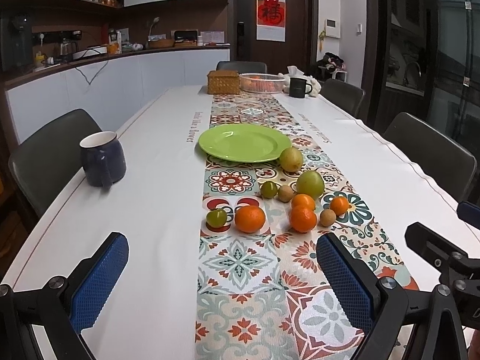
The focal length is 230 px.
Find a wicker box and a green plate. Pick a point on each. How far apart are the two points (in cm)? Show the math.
Wicker box: at (221, 81), depth ≈ 105.6 cm
Green plate: at (242, 142), depth ≈ 56.5 cm
Difference in the image plane ≈ 36.2 cm
Depth difference = 105.6 − 56.5 = 49.1 cm
Distance = √(difference in the image plane² + depth difference²) = √(36.2² + 49.1²) = 61.0 cm
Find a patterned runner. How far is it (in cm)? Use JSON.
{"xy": [275, 335], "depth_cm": 18.2}
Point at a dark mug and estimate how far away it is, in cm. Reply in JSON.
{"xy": [101, 152], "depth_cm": 37.4}
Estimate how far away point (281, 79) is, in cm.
118.9
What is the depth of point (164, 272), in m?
0.253
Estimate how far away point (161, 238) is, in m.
0.303
